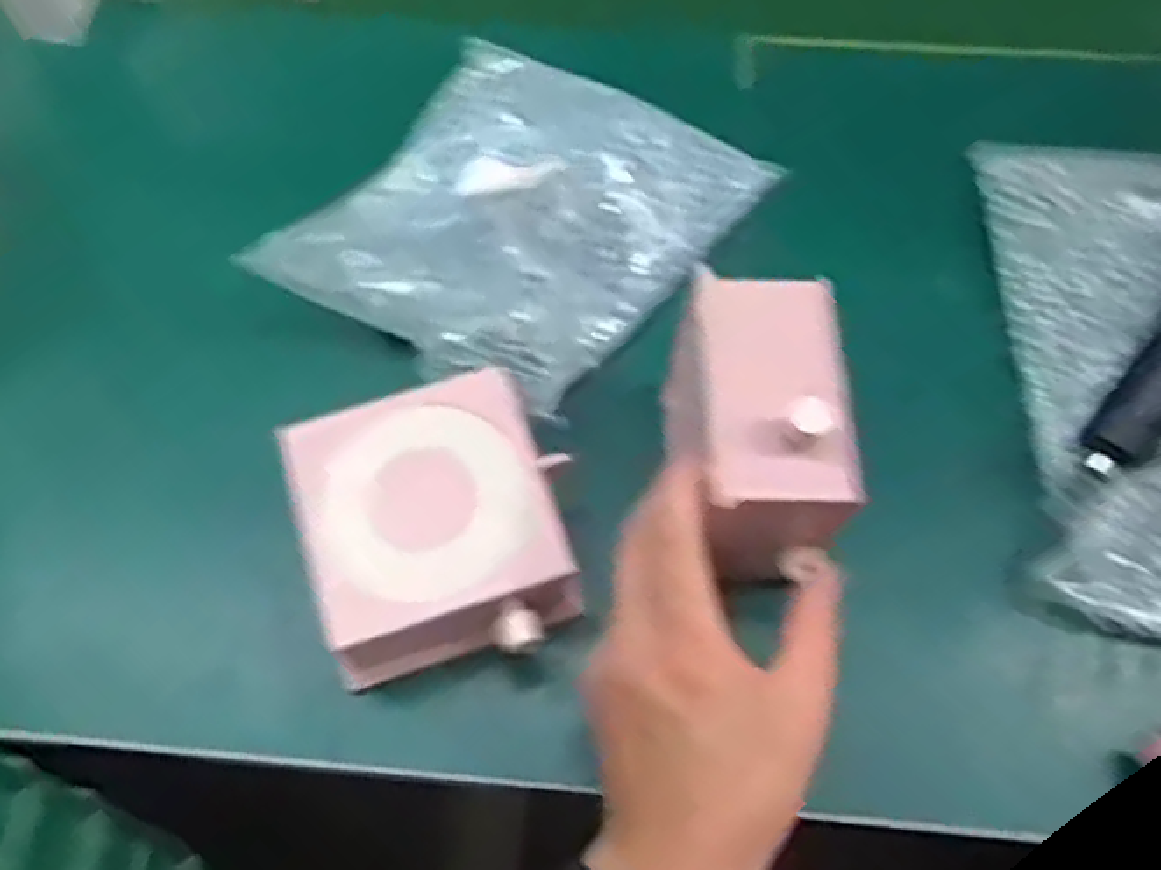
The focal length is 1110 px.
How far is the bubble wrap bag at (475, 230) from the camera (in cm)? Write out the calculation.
Endpoints: (236, 260), (783, 171)
Actual size ≈ 28.7 cm
Size in the image = sqrt((783 - 236)^2 + (260 - 171)^2) = 554 px
Distance from the camera = focal length * actual size / size in the image = 1110 * 28.7 / 554 = 57.5 cm
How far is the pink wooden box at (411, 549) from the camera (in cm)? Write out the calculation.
Endpoints: (392, 395), (470, 653)
Actual size ≈ 11.8 cm
Size in the image = sqrt((470 - 392)^2 + (653 - 395)^2) = 270 px
Distance from the camera = focal length * actual size / size in the image = 1110 * 11.8 / 270 = 48.5 cm
